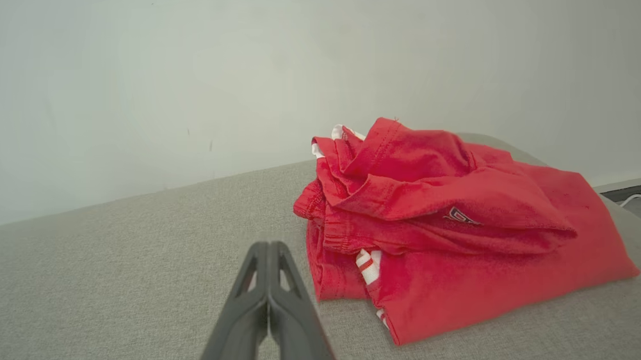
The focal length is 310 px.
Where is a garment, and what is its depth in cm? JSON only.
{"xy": [446, 244], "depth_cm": 21.0}
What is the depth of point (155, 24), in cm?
47.7
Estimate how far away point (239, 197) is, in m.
0.377
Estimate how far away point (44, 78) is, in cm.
50.7
